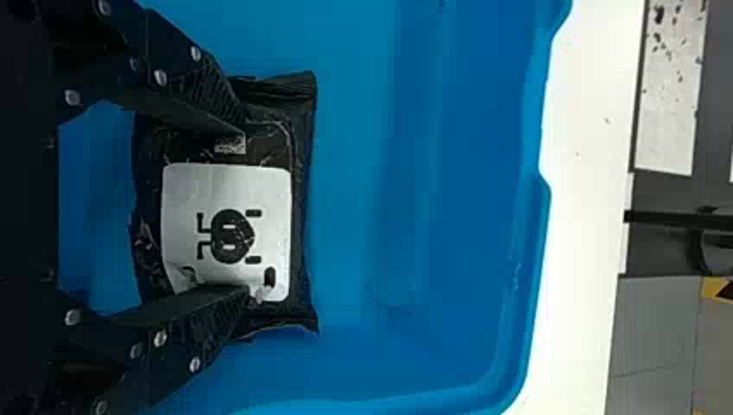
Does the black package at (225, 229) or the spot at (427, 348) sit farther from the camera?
the spot at (427, 348)

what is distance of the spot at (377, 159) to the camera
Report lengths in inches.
about 8.7 in

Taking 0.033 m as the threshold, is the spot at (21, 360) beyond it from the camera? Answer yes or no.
yes

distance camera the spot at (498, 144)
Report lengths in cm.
about 17.8 cm

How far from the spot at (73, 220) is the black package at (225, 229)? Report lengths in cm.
about 7.1 cm

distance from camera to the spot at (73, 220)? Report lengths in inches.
about 6.6 in

